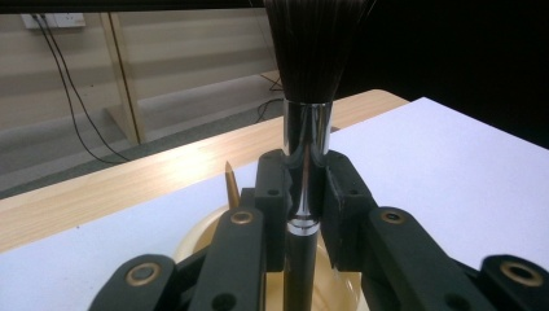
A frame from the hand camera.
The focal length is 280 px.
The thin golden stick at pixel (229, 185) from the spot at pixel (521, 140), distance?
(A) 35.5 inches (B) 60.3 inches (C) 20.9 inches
(C) 20.9 inches
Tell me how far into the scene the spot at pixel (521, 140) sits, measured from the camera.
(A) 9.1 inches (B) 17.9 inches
(B) 17.9 inches
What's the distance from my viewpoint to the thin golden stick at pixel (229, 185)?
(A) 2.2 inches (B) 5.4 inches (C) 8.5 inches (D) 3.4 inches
(B) 5.4 inches
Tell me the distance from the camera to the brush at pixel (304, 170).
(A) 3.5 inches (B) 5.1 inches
(A) 3.5 inches
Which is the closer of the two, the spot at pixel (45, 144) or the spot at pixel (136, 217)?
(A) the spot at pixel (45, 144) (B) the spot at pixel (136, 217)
(B) the spot at pixel (136, 217)
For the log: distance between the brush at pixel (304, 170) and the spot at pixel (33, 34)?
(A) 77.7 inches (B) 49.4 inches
(B) 49.4 inches
